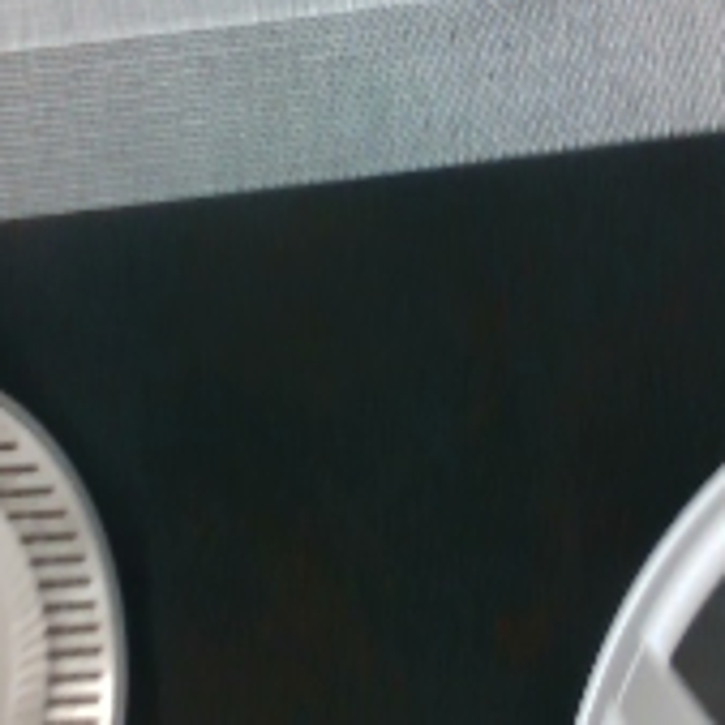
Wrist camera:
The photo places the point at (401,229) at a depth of 0.409 m.
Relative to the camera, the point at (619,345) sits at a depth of 0.414 m.
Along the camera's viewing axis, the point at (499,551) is 0.415 m out.
